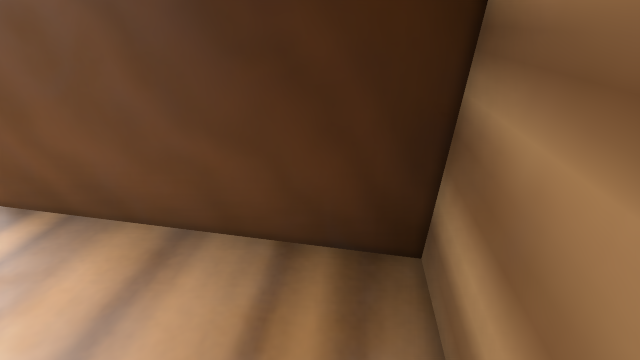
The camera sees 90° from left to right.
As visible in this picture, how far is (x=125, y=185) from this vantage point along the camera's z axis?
0.16 meters

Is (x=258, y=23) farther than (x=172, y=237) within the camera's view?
No

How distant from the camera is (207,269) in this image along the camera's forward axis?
0.14 metres

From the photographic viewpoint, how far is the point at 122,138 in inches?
5.86

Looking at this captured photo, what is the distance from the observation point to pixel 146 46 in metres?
0.13

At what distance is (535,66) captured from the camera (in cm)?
7.5

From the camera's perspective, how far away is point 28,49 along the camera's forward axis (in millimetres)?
135

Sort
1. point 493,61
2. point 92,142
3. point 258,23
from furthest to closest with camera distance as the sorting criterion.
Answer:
point 92,142
point 258,23
point 493,61

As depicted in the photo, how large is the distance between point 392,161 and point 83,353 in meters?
0.13

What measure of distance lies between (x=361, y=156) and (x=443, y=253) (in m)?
0.05

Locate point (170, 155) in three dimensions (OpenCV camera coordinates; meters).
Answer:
(-0.069, -0.011, 0.150)

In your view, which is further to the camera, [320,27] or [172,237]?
[172,237]

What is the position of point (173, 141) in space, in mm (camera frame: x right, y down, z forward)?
(-66, -17, 146)

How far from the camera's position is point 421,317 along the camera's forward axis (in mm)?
127

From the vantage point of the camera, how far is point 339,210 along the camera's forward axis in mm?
152

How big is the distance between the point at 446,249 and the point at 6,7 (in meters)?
0.20

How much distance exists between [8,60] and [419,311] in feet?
0.67

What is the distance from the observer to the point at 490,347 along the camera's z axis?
0.08m

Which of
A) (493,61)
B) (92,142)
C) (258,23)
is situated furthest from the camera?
(92,142)

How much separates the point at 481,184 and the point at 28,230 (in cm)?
20.5

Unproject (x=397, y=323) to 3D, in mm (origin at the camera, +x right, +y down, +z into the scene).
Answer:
(30, 55, 124)

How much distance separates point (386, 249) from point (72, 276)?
13.8 centimetres

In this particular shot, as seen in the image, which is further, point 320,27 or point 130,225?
point 130,225
